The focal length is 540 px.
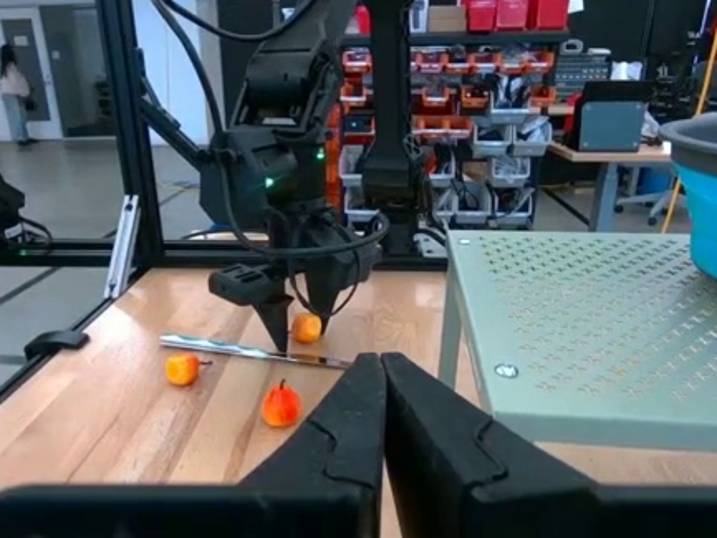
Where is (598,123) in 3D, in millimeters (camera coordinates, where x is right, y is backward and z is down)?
(943, -2193, -574)

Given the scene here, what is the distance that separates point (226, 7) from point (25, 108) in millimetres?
2035

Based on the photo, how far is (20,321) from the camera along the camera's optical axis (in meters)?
2.38

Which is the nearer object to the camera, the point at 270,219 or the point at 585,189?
the point at 270,219

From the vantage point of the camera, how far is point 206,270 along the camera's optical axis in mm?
757

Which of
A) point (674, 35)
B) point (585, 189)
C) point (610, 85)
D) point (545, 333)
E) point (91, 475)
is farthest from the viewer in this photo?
point (674, 35)

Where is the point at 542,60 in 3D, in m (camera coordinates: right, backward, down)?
(0.714, -2.166, -0.815)

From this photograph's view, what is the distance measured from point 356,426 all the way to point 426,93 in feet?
7.68

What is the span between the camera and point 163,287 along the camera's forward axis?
69.8 centimetres

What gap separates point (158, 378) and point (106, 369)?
5.6cm

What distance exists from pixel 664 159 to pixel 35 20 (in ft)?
15.42

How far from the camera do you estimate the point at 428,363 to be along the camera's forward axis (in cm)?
52.1

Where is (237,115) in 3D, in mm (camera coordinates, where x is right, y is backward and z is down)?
(-105, -462, -133)

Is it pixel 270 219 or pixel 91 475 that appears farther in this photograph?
pixel 270 219

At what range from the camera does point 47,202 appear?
341.9cm

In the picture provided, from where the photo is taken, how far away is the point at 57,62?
4430 millimetres

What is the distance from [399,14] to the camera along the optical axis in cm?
62.3

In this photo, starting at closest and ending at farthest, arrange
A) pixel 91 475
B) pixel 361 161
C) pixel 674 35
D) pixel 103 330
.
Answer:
1. pixel 91 475
2. pixel 103 330
3. pixel 361 161
4. pixel 674 35

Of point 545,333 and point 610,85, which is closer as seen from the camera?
point 545,333

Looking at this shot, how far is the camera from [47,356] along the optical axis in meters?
0.52

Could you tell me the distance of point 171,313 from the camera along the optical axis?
0.62 metres

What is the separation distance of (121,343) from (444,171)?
1.96 metres

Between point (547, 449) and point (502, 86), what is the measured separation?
2.04m
